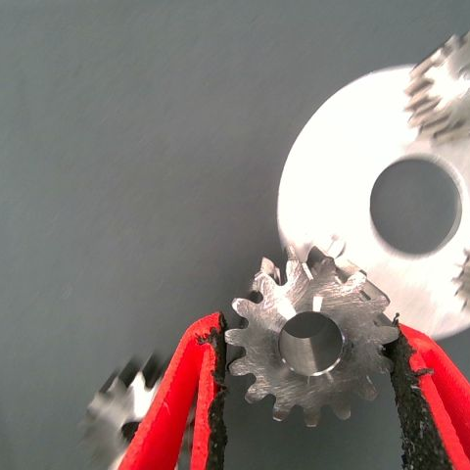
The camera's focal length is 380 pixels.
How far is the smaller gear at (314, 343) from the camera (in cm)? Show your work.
Physical span ≈ 3.6 cm
Opposite edges: (237, 299), (369, 374)
Apparent span = √((369 − 237)² + (374 − 299)²) = 152 px
Depth = focal length × physical span / apparent span = 380 × 3.6 / 152 = 9.0 cm
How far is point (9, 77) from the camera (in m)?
0.178
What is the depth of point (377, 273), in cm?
19.5
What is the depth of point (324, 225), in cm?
19.1
